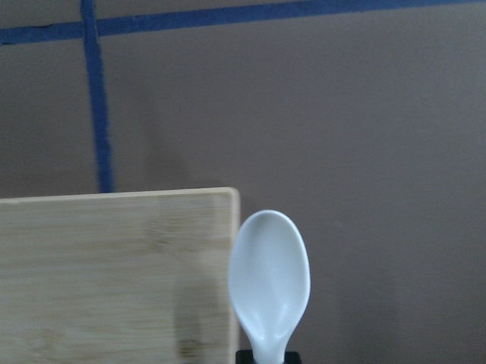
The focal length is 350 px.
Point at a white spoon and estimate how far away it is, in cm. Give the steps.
Position in the image: (269, 276)
Endpoints: (228, 287), (309, 287)
Size in the image = 309 - 228 = 81 px
True size ≈ 3.5 cm
Depth = focal length * true size / size in the image = 350 * 3.5 / 81 = 15.1 cm
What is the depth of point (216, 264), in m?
0.21
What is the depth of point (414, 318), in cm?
23.5
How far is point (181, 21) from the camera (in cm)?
21.6
